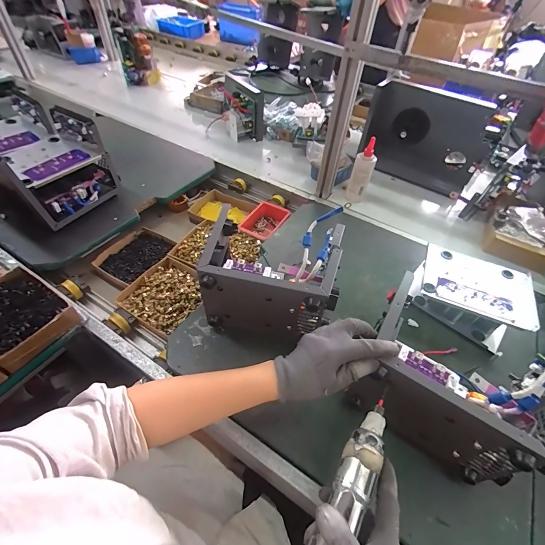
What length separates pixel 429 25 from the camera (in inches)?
64.85

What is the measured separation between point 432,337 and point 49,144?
0.975 metres

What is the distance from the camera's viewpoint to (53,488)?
251 mm

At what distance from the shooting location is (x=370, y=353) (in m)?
0.370

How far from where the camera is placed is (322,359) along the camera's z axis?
0.361 meters

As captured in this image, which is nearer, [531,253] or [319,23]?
[531,253]

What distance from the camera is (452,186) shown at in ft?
3.080

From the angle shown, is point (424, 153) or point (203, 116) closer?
point (424, 153)

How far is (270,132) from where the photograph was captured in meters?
1.102

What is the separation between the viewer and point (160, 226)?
88.2 cm

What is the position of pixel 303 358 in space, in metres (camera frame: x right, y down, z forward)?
(0.039, 0.110, 0.378)

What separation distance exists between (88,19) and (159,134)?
161.6cm

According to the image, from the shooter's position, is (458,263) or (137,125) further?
(137,125)

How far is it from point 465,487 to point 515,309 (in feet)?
1.052

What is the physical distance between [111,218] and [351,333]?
66.8 centimetres

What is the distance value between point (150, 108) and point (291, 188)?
0.854 m

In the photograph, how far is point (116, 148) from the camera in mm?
1045

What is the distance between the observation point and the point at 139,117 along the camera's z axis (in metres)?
1.220

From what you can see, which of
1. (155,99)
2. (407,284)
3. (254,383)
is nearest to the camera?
(254,383)

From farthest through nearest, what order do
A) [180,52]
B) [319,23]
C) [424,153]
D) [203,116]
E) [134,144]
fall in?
[180,52] → [319,23] → [203,116] → [134,144] → [424,153]

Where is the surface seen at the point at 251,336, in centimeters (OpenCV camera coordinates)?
(-3.9, 12.1, 55.8)

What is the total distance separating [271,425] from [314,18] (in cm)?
184.0

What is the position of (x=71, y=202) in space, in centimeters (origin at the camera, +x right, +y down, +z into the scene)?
(-48.8, -17.0, 71.8)
